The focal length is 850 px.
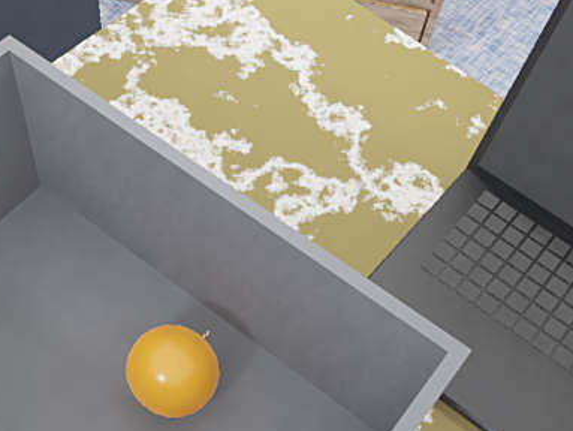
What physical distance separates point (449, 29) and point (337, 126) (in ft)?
4.026

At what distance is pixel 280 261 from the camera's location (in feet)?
1.894

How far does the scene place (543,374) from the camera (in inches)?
27.44

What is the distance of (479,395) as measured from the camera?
68.0 cm

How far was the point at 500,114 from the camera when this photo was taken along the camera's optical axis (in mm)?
767

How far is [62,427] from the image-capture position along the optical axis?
0.636m

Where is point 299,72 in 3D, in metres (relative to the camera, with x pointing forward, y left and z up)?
(0.874, -0.014, 0.145)

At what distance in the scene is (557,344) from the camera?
0.714m

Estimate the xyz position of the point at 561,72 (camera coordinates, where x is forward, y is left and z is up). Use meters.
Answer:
(0.715, -0.227, 0.117)

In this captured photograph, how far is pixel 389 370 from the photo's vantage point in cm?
58.3

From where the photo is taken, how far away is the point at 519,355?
705 millimetres

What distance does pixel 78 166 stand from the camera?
681 mm

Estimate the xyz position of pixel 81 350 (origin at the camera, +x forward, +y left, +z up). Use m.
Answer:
(0.673, 0.165, -0.109)
